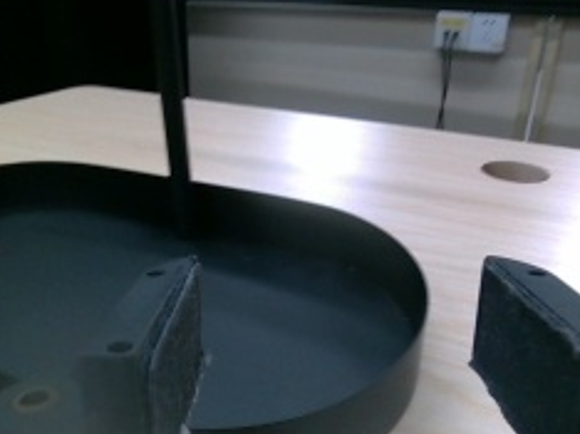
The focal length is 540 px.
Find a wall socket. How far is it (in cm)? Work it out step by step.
Location: (479, 28)
Edges: (434, 30), (506, 34)
Apparent size = √((506 − 434)² + (34 − 30)²) = 72 px
Real size ≈ 16.7 cm
Distance = focal length × real size ÷ apparent size = 540 × 16.7 ÷ 72 = 125.2 cm
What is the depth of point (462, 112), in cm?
137.7
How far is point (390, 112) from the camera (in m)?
1.47
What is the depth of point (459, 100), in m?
1.37
